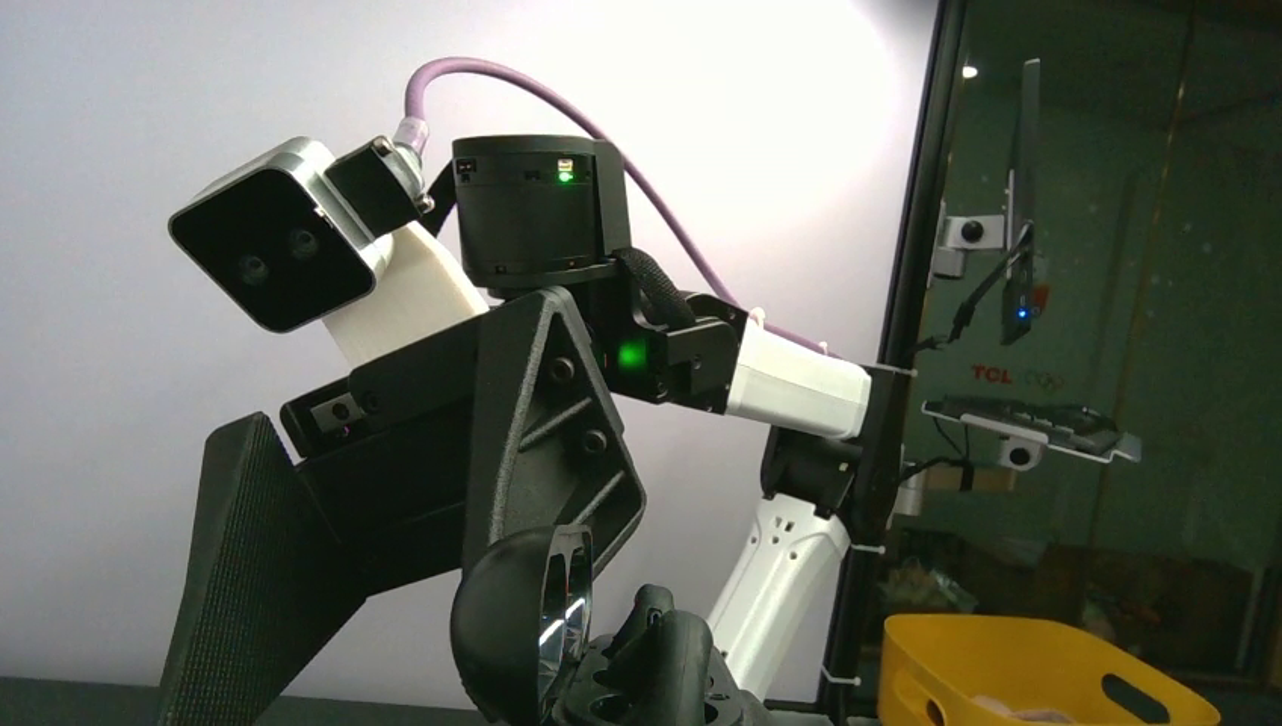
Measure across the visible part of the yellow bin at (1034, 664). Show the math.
Real size ≈ 32.4 cm
Edges: (882, 670), (1157, 670)
Size in the image = 1157 - 882 = 275 px
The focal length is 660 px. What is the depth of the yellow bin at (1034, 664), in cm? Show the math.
Depth = focal length · real size / size in the image = 660 · 32.4 / 275 = 77.8 cm
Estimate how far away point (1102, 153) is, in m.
2.637
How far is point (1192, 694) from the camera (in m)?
0.696
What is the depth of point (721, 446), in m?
0.738
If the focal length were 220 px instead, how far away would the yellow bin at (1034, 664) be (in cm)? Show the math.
Depth = focal length · real size / size in the image = 220 · 32.4 / 275 = 25.9 cm
